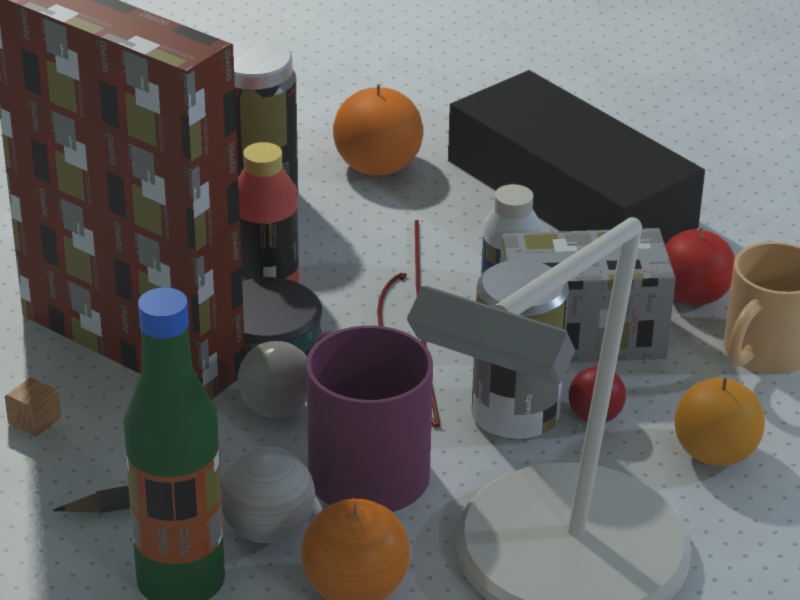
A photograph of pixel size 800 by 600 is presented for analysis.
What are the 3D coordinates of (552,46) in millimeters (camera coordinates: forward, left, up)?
(2037, -148, 245)

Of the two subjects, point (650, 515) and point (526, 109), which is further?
point (526, 109)

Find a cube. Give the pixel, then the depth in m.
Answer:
(33, 406), 1.533 m

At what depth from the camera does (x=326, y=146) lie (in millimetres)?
1882

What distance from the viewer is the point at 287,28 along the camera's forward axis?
6.755 feet

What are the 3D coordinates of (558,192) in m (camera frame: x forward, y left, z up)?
(1.758, -0.132, 0.090)

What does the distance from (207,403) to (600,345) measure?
1.302 feet

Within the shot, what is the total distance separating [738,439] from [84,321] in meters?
0.506

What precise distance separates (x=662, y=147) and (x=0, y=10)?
58.1cm

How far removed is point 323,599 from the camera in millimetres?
1414

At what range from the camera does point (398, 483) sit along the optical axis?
4.833 ft

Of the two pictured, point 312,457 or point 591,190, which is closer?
point 312,457

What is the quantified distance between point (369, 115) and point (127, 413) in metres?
0.534

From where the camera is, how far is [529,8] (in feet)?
6.887

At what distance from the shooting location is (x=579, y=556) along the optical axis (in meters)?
1.425

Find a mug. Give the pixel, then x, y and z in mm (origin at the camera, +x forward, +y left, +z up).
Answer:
(765,309), at (1588, -276, -7)

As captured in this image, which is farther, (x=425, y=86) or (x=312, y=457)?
(x=425, y=86)

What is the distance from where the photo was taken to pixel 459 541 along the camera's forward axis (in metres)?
1.441

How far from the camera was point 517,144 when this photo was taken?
1.777 metres
